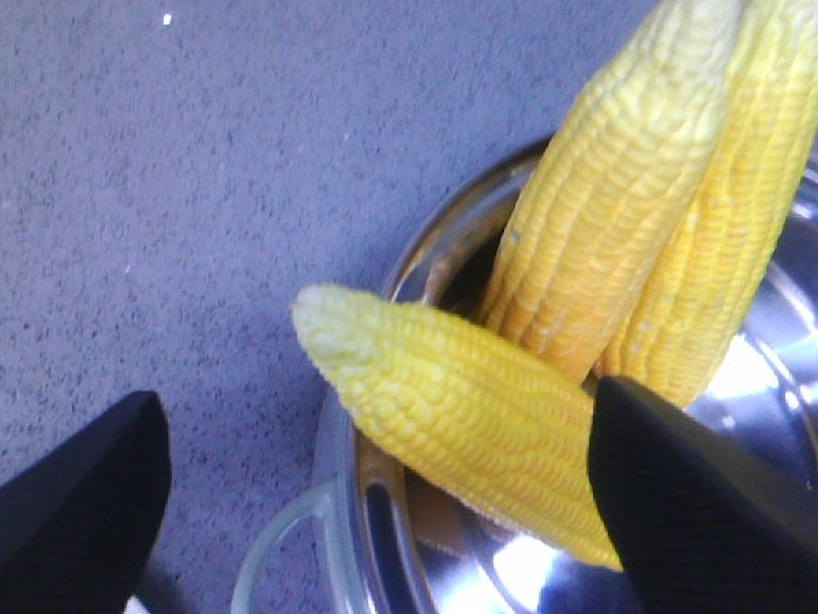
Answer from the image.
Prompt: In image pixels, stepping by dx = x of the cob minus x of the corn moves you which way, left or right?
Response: right

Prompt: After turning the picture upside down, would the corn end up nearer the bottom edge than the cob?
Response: no

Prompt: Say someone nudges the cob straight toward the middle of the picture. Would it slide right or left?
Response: left

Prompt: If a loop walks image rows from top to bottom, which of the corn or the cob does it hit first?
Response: the cob

